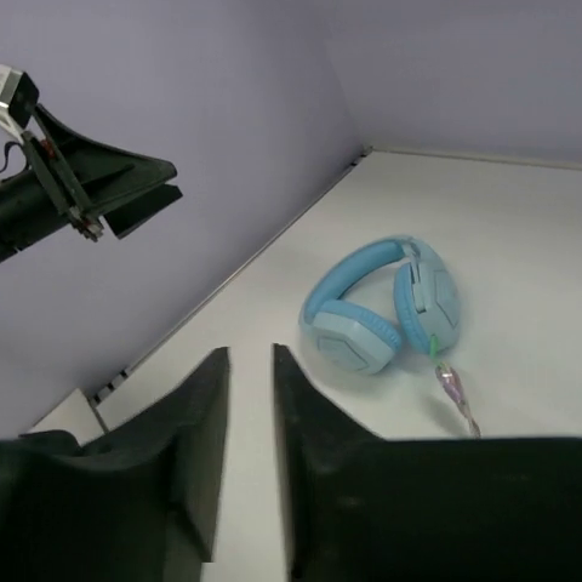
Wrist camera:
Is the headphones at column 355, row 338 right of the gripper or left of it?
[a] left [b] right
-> [b]
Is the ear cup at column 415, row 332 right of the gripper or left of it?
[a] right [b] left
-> [a]
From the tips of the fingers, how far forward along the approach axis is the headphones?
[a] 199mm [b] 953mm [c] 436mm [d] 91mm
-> [a]
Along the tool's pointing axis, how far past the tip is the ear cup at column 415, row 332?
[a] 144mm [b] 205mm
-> [b]
